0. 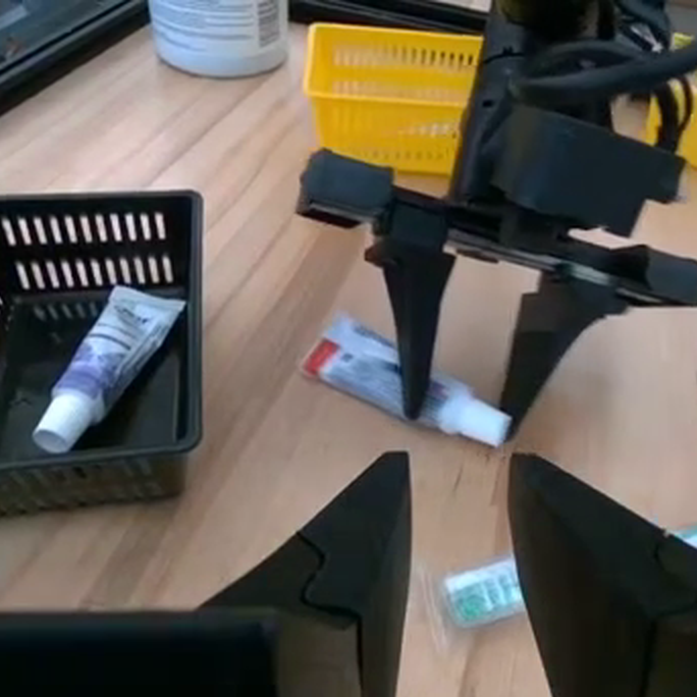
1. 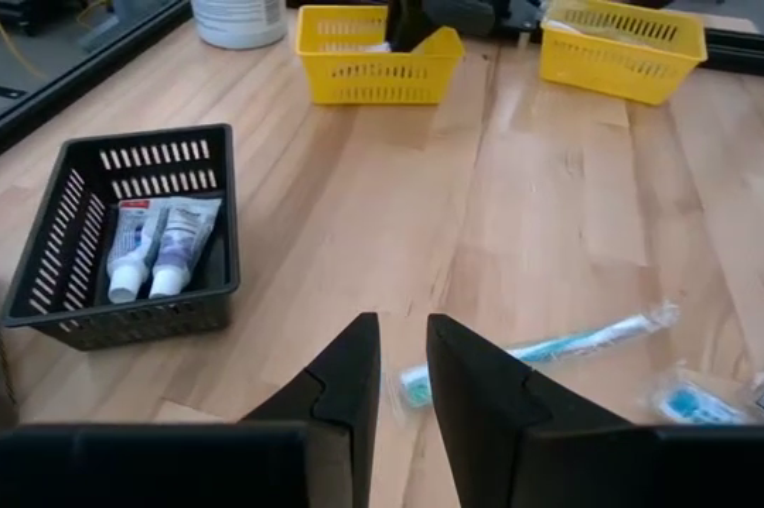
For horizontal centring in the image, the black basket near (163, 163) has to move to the right.
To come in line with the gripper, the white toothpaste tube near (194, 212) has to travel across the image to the right.
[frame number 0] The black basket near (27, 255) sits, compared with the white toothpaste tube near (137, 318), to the left in the photo.
